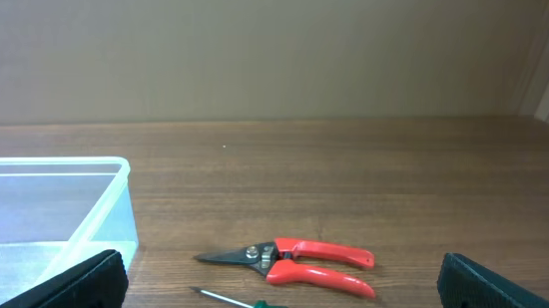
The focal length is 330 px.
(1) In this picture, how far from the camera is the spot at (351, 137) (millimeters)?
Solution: Estimated at 558 mm.
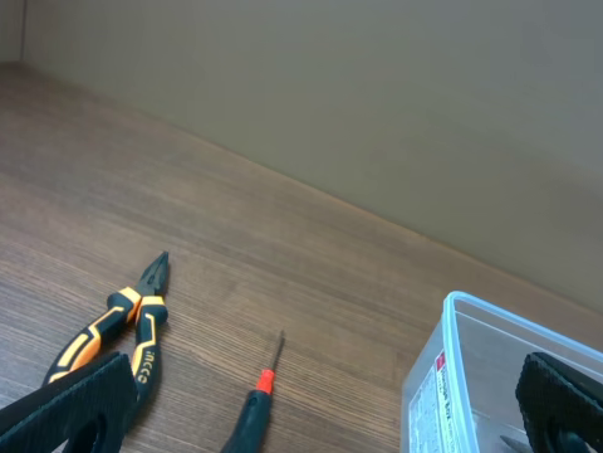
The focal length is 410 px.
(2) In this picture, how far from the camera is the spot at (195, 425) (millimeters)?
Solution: Estimated at 256 mm.
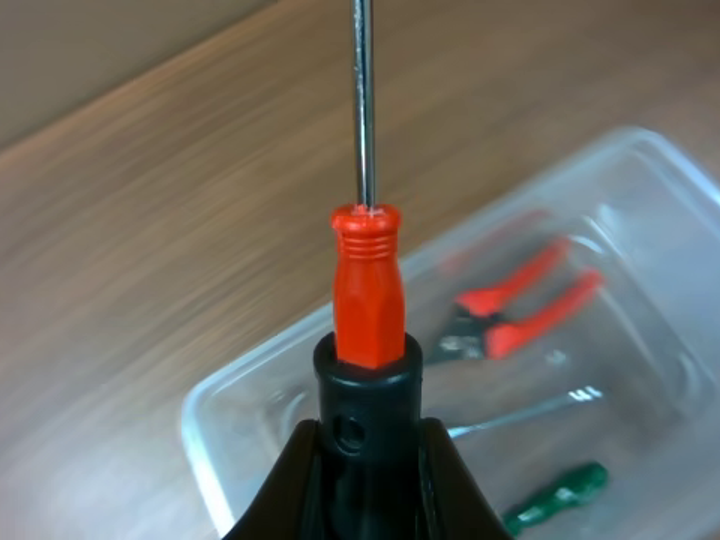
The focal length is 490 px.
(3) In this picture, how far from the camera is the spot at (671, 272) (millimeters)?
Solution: Estimated at 346 mm.
